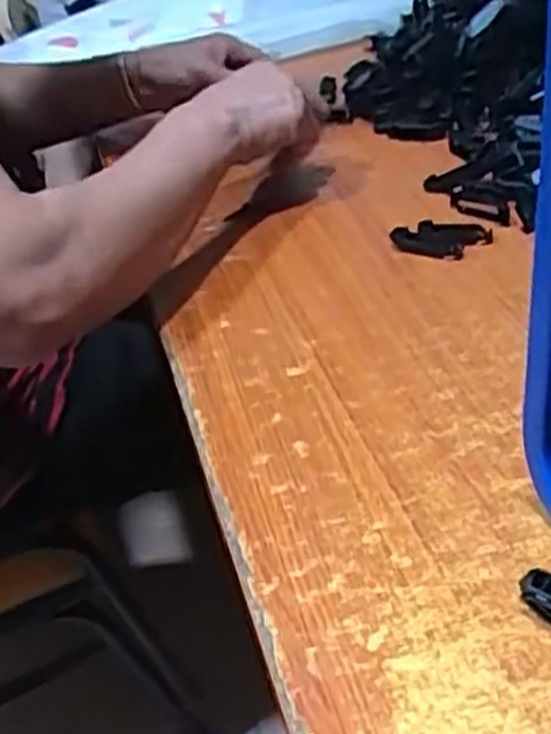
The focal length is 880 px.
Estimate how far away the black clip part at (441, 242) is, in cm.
66.9
